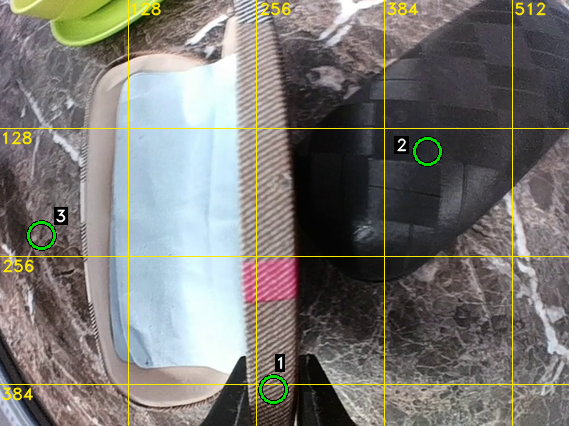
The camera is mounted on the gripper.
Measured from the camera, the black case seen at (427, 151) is 8 cm away.
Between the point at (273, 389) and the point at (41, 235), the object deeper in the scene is the point at (41, 235).
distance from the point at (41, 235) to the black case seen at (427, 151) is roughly 23 cm
